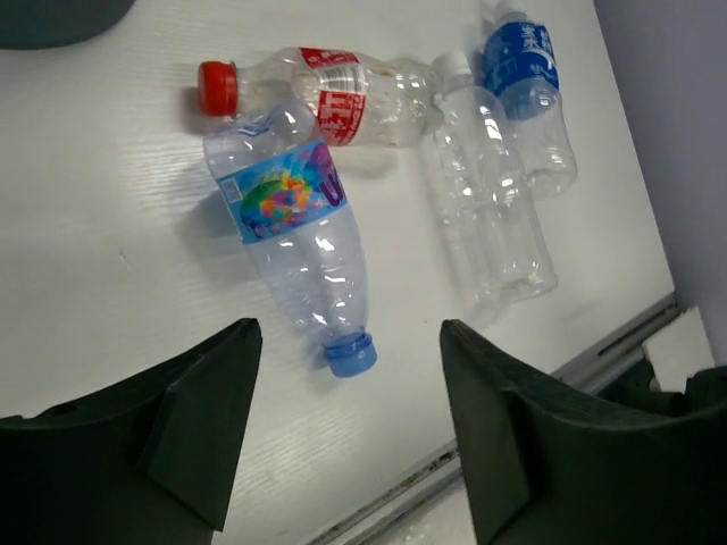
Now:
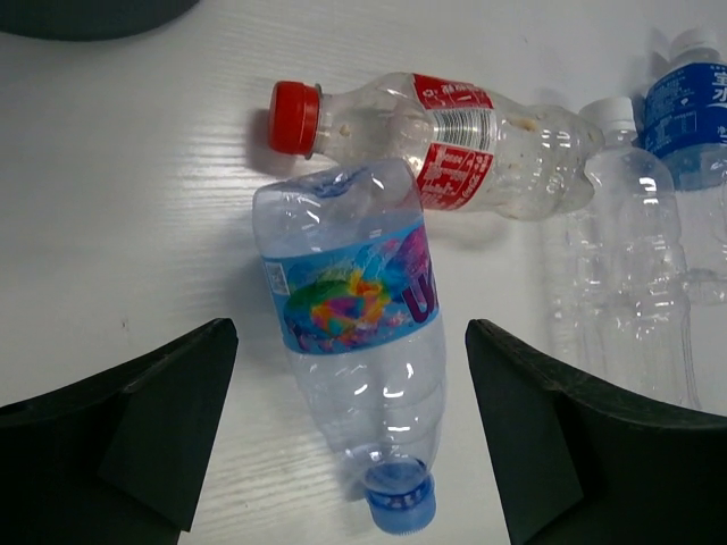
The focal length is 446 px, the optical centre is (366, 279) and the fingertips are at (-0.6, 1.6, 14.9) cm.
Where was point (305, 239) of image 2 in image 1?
[246, 158]
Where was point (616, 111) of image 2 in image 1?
[455, 61]
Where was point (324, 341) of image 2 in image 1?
[272, 226]
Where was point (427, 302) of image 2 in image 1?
[337, 193]
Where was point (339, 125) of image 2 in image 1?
[253, 89]
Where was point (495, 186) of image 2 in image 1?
[373, 119]
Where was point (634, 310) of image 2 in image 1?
[497, 208]
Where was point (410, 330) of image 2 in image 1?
[329, 211]
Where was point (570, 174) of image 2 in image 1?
[424, 105]
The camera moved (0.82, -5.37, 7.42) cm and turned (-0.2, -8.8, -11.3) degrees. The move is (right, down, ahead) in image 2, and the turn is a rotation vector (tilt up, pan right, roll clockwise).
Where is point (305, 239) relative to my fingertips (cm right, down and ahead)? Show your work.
Match in image 1: (246, 158)
Lens distortion: small
Without the rotation = (246, 158) rotated by (0.2, 8.8, 11.3) degrees = (342, 145)
Disparity in y = 145 - 239 = -94 px
Pixels from centre = 145 - 279 = -134 px
Depth = (focal length * move down - pixels from centre * move ahead) / disparity = (446 * (-5.37) - (-134) * 7.42) / (-94) = (-2395.02 - (-994.28)) / (-94) = -1400.74 / (-94) = 14.9 cm
Right of the camera = (x - centre x) * depth / focal length = (305 - 366) * 14.9 / 446 = -2.0 cm
Down from the camera = (y - centre y) * depth / focal length = (239 - 279) * 14.9 / 446 = -1.3 cm
From the fingertips = (right, down, depth) - fingertips = (-2.0, -1.3, 14.9) - (-0.6, 1.6, 14.9) = (-1.4, -2.9, 0.0) cm
Between the fingers? no
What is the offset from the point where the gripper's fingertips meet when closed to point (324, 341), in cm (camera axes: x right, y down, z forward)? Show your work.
Match in image 1: (272, 226)
Lens distortion: small
Without the rotation = (272, 226) rotated by (0.2, 8.8, 11.3) degrees = (353, 215)
Disparity in y = 215 - 341 = -126 px
Pixels from centre = 215 - 279 = -64 px
Depth = (focal length * move down - pixels from centre * move ahead) / disparity = (446 * (-5.37) - (-64) * 7.42) / (-126) = (-2395.02 - (-474.88)) / (-126) = -1920.14 / (-126) = 15.2 cm
Right of the camera = (x - centre x) * depth / focal length = (324 - 366) * 15.2 / 446 = -1.4 cm
Down from the camera = (y - centre y) * depth / focal length = (341 - 279) * 15.2 / 446 = 2.1 cm
From the fingertips = (right, down, depth) - fingertips = (-1.4, 2.1, 15.2) - (-0.6, 1.6, 14.9) = (-0.8, 0.5, 0.3) cm
Between the fingers? yes
